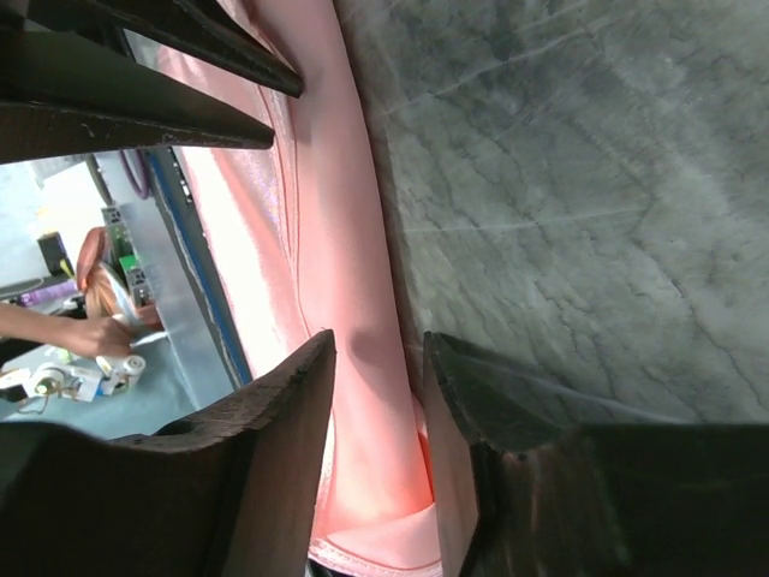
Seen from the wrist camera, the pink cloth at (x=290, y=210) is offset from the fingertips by 3.6 centimetres left.
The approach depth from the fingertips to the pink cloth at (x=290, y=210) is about 6.0 centimetres.
